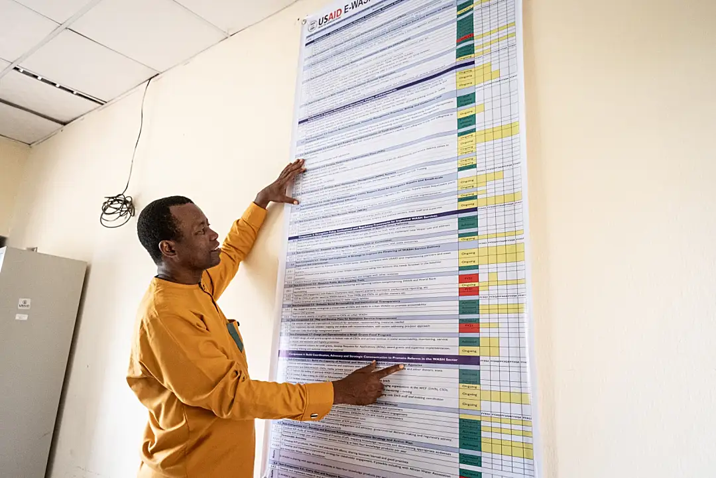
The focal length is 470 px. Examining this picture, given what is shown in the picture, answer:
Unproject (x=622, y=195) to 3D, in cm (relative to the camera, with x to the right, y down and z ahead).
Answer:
(57, -9, 102)

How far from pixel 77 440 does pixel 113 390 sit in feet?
1.29

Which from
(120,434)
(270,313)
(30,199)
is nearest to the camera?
(270,313)

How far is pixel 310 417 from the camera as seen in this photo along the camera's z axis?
119 centimetres

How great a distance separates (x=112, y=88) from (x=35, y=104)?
664mm

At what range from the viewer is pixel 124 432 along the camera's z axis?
202cm

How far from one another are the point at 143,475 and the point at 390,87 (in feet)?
4.38

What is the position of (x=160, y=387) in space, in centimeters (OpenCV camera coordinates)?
(-53, 40, 127)

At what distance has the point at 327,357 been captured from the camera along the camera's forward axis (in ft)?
4.63

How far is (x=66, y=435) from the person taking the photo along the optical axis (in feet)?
7.86

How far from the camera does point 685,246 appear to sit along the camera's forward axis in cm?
93

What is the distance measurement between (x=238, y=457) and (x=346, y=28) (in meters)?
1.42

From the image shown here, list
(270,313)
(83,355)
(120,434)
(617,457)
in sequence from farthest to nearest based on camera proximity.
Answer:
(83,355) > (120,434) > (270,313) > (617,457)

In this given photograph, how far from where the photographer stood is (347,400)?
122 centimetres

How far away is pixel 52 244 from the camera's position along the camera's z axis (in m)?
3.02

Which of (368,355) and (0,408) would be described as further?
(0,408)

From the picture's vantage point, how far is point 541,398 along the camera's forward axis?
3.38ft

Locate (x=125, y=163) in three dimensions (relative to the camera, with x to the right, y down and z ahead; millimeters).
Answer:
(-1296, -422, 2643)

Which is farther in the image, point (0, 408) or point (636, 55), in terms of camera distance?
point (0, 408)

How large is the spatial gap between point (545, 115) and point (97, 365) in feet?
7.54

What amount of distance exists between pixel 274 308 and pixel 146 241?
459mm

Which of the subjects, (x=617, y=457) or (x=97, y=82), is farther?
(x=97, y=82)

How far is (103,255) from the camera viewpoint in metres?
2.57
